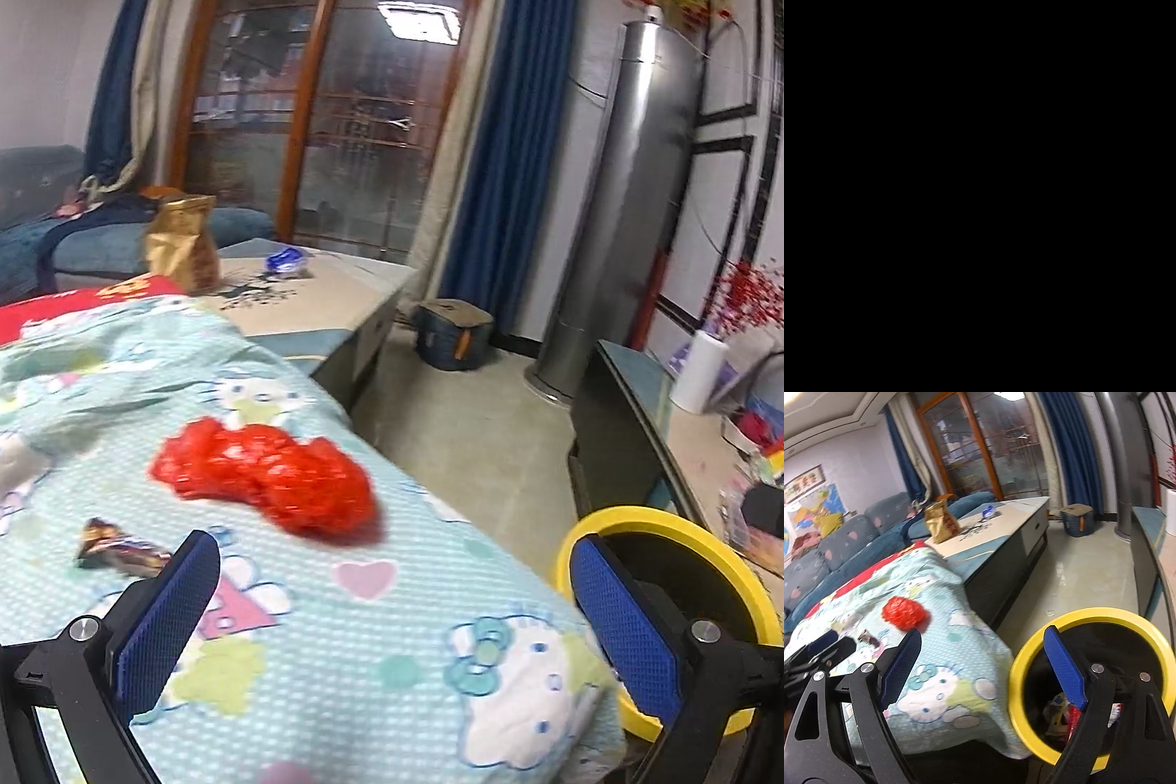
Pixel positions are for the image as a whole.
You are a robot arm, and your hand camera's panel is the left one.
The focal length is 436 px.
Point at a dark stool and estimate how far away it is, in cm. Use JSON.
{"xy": [452, 332], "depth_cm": 178.5}
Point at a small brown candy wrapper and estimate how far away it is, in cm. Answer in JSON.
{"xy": [119, 551], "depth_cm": 18.7}
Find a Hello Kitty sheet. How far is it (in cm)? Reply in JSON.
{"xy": [329, 661], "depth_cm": 17.8}
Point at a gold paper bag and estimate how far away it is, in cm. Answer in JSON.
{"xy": [183, 244], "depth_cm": 88.3}
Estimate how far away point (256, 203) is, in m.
2.33
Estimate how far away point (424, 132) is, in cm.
200.7
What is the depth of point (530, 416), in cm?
166.6
